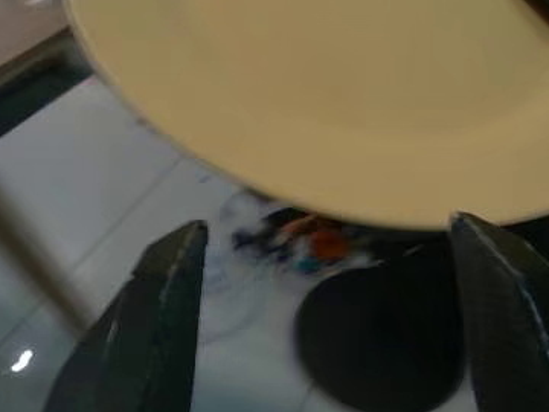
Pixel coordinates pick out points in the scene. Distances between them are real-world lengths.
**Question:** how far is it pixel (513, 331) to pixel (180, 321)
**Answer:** 4.5 centimetres

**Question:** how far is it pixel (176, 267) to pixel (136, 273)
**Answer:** 0.6 centimetres

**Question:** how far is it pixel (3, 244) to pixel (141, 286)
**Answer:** 71.5 centimetres

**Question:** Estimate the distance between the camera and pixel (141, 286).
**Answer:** 8.6 centimetres

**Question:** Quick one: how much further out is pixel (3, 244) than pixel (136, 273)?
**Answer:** 64.5 centimetres

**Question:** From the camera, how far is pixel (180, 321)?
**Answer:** 8.8 centimetres

